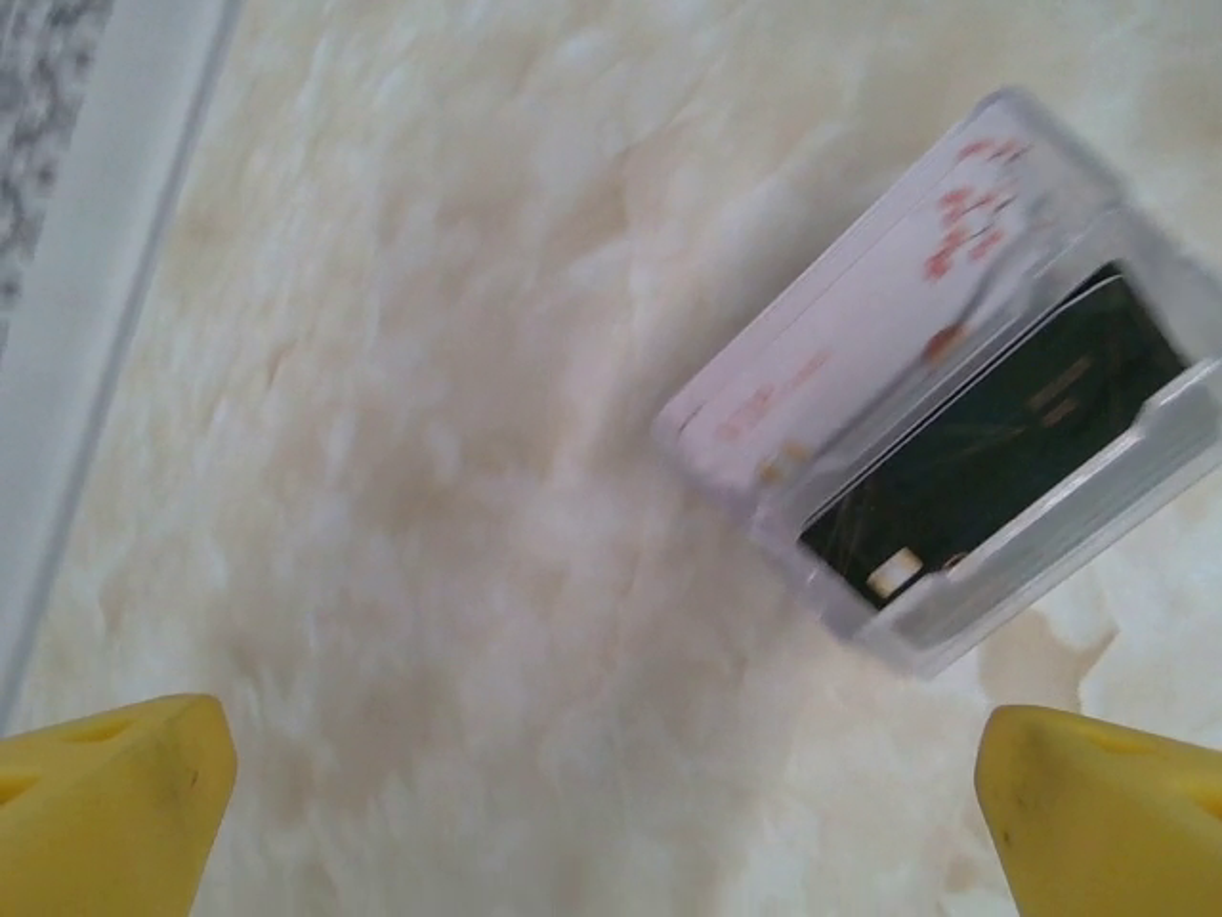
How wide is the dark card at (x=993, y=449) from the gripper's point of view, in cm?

2.7 cm

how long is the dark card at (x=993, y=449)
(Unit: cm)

8.2 cm

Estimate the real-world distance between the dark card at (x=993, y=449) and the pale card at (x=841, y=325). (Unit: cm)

4.2 cm

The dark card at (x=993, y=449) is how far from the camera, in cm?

16.0 cm

